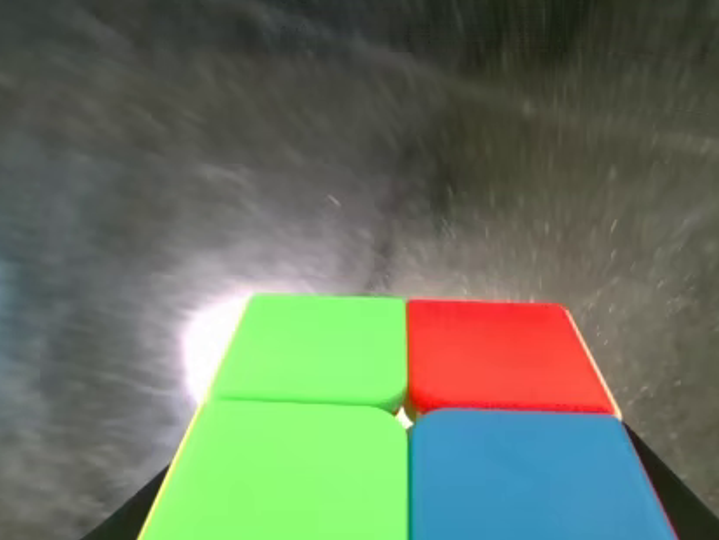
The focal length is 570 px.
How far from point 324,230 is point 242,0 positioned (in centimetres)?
9.4

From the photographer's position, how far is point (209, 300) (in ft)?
0.783

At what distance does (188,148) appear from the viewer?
0.230 metres

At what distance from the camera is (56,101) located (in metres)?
0.231

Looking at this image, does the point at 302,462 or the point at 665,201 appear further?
the point at 665,201

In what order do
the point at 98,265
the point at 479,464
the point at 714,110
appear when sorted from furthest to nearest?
the point at 98,265, the point at 714,110, the point at 479,464

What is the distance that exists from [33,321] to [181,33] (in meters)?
0.136

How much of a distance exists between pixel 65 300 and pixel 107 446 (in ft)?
0.217

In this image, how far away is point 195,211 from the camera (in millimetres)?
234

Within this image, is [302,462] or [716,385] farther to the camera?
[716,385]

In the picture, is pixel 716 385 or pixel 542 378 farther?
pixel 716 385

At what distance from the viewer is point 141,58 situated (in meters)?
0.226

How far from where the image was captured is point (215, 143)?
0.229 metres

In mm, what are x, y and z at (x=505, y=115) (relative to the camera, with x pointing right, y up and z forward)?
(57, 60, 219)

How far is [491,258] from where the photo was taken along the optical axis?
22.8cm

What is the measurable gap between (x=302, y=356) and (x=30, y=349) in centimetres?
21.4

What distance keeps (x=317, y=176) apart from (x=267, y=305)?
14.3 cm

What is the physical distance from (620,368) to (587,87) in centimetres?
11.3

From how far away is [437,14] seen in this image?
0.703 ft

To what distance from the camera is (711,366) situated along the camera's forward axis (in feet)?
0.748

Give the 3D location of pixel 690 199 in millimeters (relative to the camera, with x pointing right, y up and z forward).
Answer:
(129, 28, 218)

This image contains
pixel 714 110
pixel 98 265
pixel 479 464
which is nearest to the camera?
pixel 479 464

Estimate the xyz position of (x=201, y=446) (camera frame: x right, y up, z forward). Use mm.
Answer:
(-18, -20, 67)
